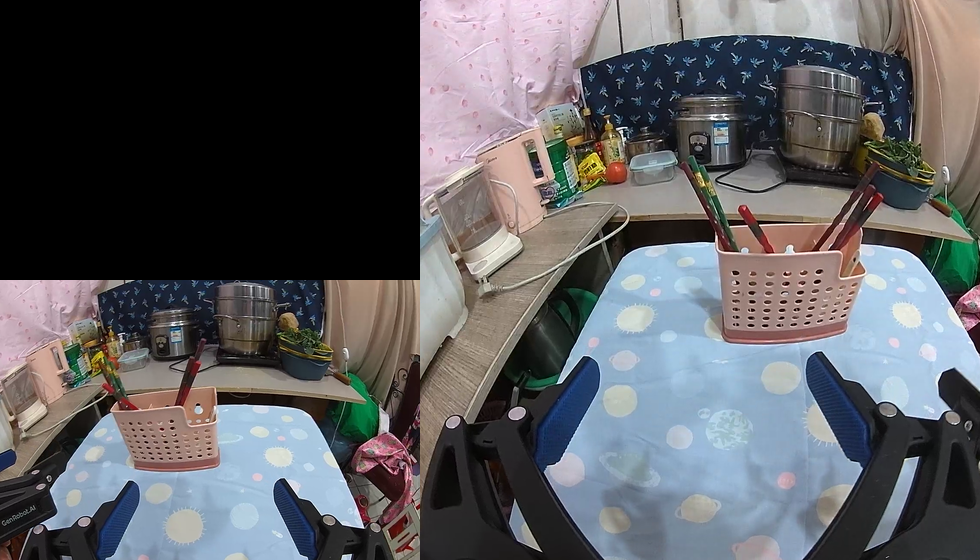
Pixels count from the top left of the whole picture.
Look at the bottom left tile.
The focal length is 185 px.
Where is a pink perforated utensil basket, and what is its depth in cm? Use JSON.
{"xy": [173, 438], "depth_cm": 31.9}
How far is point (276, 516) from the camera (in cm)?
26.9
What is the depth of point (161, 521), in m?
0.279
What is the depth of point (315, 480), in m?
0.314
